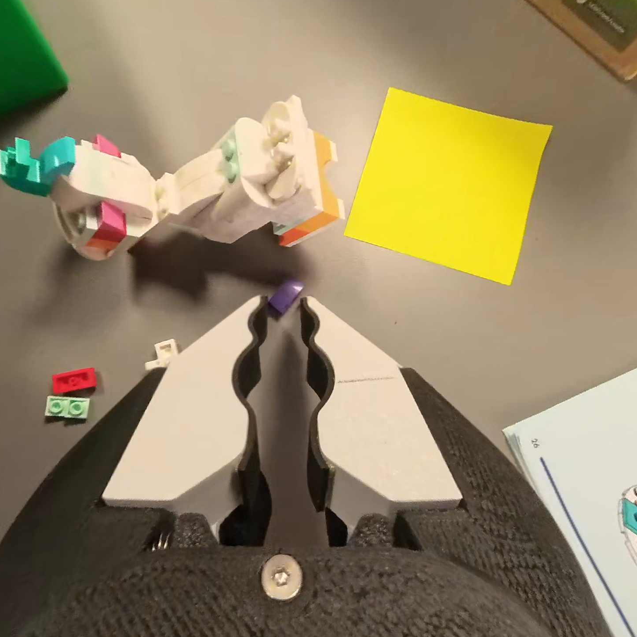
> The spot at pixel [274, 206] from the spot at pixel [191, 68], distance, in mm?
106 millimetres
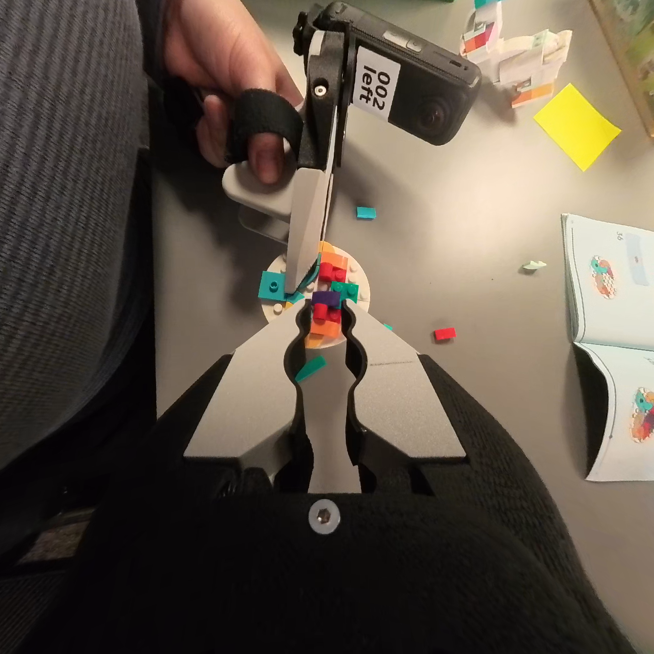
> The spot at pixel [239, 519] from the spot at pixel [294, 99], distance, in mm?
224 millimetres
